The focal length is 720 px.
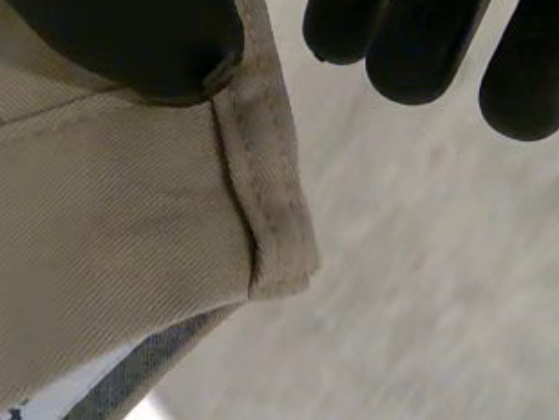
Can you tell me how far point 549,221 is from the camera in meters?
0.57

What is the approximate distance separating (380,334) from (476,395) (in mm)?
91

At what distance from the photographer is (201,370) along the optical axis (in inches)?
27.35

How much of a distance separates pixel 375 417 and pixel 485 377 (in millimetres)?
100

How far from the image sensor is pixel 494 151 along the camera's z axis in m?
0.59

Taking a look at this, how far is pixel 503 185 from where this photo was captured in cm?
58.7

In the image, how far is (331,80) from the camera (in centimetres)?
65.5

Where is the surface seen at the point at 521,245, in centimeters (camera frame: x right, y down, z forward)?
(19.7, 2.8, 57.9)

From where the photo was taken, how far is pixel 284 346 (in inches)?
26.05

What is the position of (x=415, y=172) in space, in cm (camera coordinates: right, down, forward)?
(11.8, -3.3, 61.9)

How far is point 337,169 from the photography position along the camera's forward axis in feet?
2.13

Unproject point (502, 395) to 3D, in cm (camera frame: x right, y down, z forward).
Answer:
(17.7, 14.6, 58.1)

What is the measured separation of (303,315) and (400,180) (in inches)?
5.91

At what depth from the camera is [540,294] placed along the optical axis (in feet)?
1.88

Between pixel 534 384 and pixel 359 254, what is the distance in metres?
0.18

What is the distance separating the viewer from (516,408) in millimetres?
576
